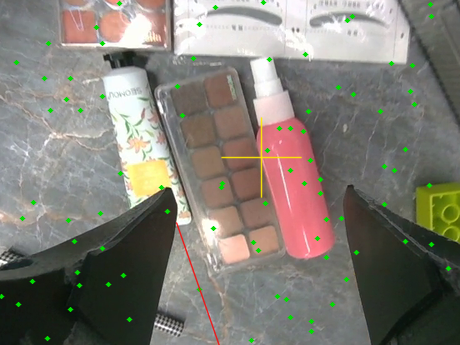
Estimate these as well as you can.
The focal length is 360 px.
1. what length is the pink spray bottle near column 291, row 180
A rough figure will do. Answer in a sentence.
Along its longest axis, the pink spray bottle near column 291, row 180 measures 13 centimeters.
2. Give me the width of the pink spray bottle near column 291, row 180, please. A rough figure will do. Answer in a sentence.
The real width of the pink spray bottle near column 291, row 180 is roughly 3 centimeters.
